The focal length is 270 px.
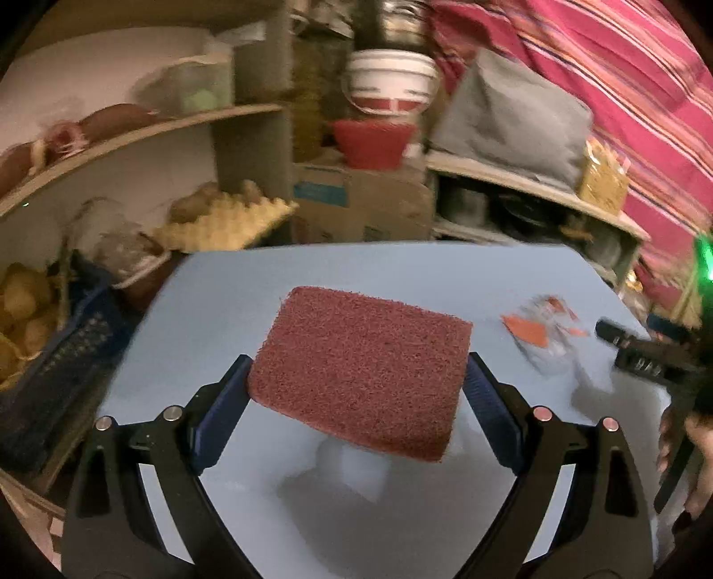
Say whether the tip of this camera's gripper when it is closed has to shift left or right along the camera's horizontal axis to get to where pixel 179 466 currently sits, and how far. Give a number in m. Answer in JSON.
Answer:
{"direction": "left", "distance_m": 0.043}

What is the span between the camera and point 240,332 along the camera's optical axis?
10.35 inches

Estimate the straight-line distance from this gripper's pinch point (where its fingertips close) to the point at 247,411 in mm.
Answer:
129

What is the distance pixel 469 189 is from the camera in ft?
2.449

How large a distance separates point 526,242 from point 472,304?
60.5cm

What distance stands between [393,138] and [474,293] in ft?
1.578

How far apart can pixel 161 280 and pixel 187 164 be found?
0.399m

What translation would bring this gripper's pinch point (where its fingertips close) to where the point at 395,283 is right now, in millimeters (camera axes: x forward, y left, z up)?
(196, -46, 35)

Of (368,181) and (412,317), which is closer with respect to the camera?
(412,317)

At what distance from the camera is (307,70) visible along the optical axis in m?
0.626

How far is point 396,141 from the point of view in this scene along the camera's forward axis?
622mm

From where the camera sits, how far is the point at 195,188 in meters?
0.640

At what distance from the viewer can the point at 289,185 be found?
2.171 feet

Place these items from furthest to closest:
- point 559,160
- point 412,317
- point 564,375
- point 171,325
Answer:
point 559,160
point 171,325
point 564,375
point 412,317

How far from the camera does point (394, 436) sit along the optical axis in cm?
8.5

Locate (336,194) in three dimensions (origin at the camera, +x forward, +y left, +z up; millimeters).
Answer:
(658, 49, 221)

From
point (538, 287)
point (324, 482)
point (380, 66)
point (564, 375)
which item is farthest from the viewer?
point (380, 66)

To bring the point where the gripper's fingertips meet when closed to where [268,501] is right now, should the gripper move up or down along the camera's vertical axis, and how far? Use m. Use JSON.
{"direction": "down", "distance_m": 0.114}

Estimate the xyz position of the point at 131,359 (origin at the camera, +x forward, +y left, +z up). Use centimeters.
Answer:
(22.0, 24.9, -8.4)

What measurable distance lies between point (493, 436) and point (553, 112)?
0.842 metres

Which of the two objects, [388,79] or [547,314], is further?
[388,79]

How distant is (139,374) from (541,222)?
0.956 meters

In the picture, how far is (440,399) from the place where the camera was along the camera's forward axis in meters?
0.090

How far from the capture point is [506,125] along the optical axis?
598 millimetres

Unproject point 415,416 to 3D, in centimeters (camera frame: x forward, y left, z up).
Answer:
(8.8, -2.1, -4.7)

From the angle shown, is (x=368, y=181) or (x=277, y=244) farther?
(x=277, y=244)

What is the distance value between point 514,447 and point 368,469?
13.6 centimetres
